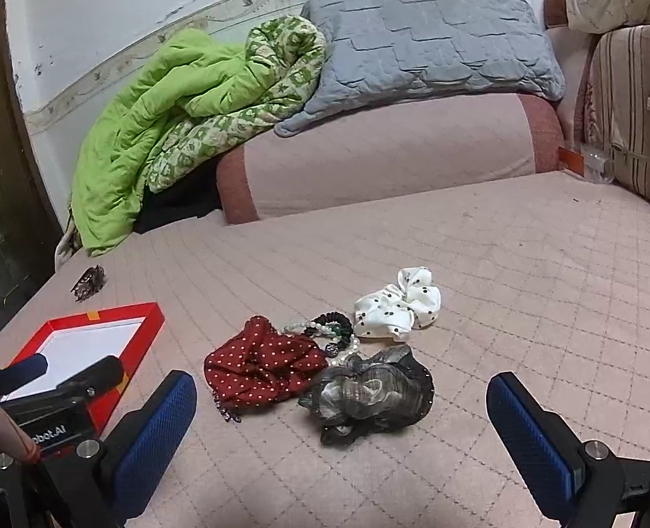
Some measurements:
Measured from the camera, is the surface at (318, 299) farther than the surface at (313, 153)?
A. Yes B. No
B.
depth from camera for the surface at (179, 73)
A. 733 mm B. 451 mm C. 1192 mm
A.
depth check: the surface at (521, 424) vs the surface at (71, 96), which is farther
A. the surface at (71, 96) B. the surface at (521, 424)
A.
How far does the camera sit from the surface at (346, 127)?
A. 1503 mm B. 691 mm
B.
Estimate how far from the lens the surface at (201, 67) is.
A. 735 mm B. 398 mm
A.
